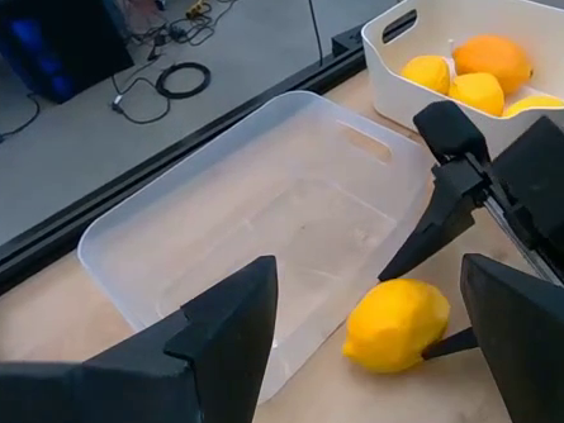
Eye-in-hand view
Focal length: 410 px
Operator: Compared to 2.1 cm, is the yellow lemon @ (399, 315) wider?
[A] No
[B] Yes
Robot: [B]
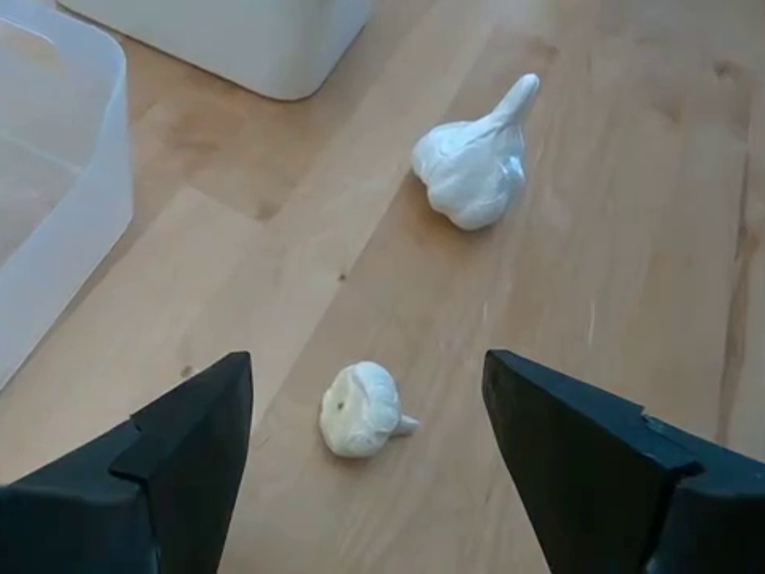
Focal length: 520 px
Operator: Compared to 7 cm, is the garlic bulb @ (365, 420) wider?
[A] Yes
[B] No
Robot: [B]
